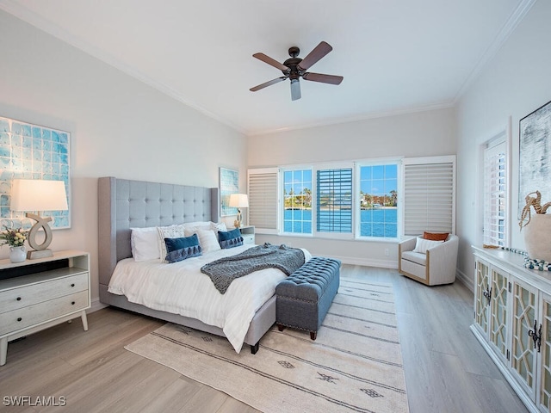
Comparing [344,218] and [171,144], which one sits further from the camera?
[344,218]

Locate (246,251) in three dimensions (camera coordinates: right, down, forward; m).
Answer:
(-0.41, 0.64, 3.35)

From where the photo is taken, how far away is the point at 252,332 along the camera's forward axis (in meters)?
2.05

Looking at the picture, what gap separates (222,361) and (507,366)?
2215mm

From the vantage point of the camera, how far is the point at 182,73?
3369 millimetres

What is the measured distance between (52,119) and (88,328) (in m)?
2.28

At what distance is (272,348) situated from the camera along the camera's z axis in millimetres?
2189

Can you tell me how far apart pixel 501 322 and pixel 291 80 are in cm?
310

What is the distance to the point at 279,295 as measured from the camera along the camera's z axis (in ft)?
7.88

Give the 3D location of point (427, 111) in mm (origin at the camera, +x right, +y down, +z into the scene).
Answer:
(2905, -1819, 4504)

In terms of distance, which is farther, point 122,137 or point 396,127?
point 396,127

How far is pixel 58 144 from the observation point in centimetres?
256

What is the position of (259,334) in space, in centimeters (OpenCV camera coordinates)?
(-14, 115, 212)

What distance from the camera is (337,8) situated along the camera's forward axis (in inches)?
87.4

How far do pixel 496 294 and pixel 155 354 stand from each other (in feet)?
9.81

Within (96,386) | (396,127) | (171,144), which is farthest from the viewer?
(396,127)

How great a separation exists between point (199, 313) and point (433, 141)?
492 centimetres

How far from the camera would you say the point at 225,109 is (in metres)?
4.63

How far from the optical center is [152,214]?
136 inches

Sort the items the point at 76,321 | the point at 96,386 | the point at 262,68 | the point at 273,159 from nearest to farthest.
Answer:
the point at 96,386
the point at 76,321
the point at 262,68
the point at 273,159

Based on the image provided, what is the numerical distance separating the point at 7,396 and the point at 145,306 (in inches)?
43.7

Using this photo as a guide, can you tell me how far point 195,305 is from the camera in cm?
229

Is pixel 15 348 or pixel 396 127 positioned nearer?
pixel 15 348
